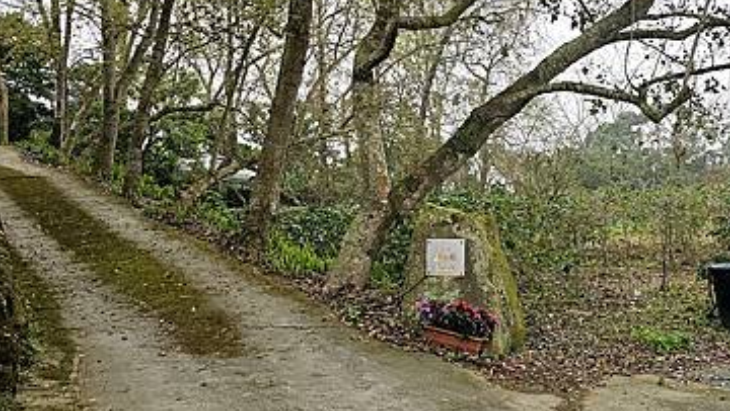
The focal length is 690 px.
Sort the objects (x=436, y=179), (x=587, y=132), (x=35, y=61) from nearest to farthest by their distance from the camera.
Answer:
(x=436, y=179) < (x=587, y=132) < (x=35, y=61)

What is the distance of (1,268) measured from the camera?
4736mm

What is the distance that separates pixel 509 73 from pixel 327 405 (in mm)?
12492

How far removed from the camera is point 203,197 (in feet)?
41.5

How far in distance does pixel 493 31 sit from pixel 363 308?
254 inches

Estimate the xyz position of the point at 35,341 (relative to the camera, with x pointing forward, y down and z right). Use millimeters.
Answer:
(5391, 986, -2352)

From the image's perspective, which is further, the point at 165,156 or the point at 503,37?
the point at 165,156

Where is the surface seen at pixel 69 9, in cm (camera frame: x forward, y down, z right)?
(1449, -382, -565)

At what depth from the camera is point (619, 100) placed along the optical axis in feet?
20.2

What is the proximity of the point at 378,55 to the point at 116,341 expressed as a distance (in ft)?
12.3

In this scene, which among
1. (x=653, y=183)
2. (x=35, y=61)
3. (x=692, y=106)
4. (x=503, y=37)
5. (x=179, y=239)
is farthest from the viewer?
(x=35, y=61)

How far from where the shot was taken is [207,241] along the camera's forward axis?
933cm

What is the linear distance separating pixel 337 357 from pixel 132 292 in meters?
2.74

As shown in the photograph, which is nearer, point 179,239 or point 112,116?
point 179,239

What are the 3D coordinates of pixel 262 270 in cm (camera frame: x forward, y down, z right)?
(812, 74, -114)

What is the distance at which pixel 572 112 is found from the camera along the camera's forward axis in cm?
1729

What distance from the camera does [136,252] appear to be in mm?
8596

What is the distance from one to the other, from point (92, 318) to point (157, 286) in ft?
3.26

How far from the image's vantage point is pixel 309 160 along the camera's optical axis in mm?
14682

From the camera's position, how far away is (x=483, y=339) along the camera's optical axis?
215 inches

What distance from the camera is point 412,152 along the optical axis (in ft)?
47.3

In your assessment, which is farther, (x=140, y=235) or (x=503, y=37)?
(x=503, y=37)

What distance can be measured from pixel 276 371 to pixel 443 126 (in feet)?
39.4
